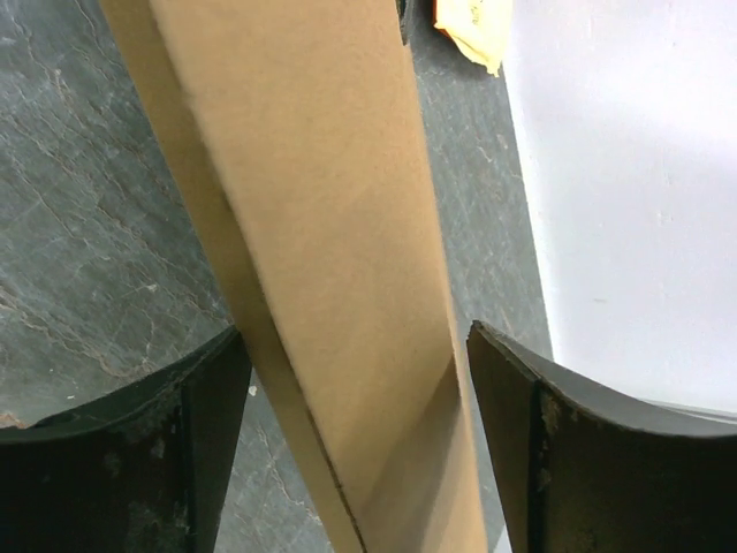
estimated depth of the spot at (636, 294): 0.718 meters
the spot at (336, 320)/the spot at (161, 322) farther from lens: The spot at (161, 322)
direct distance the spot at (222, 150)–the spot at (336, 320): 0.050 meters
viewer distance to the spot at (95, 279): 0.227 meters
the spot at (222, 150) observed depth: 0.094 meters
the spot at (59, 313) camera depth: 0.215 meters
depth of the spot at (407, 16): 0.434 meters
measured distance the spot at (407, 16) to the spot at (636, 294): 0.561 meters
